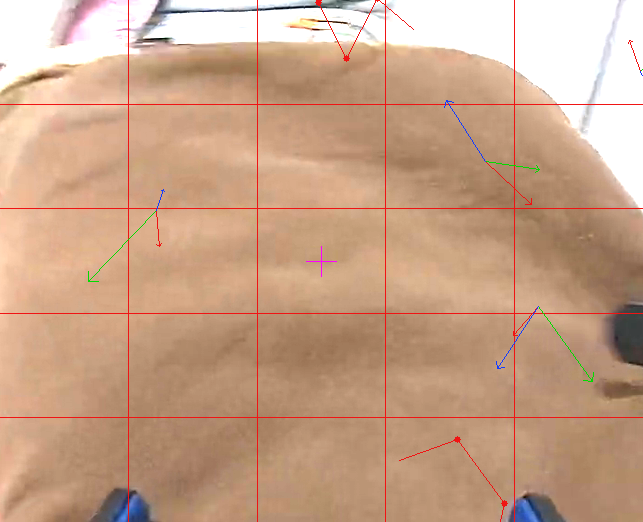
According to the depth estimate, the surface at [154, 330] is 13.1 cm from the camera.
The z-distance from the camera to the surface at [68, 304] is 14.3 cm.
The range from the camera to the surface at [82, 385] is 12.6 cm.
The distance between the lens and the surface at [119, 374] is 12.6 cm.
